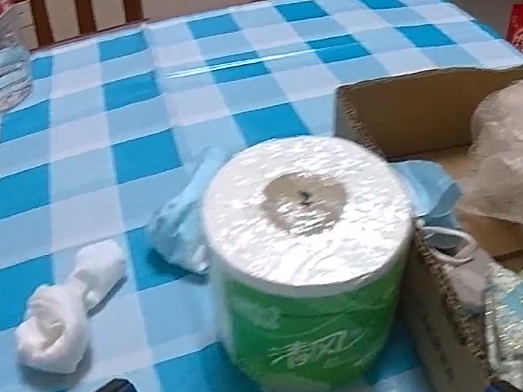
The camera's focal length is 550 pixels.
The longest visible dimension of the toilet roll @ 306,223 is 13.6 cm.
To grasp the toilet roll @ 306,223, the gripper must open about 8.9 cm.
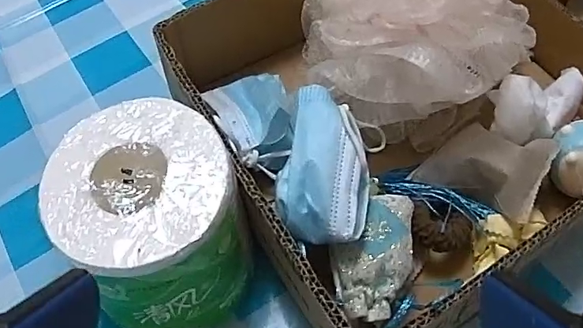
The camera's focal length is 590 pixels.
The longest visible dimension of the blue face mask @ 325,180 is 7.8 cm.
To grasp the blue face mask @ 325,180, the gripper must open about 4.2 cm.
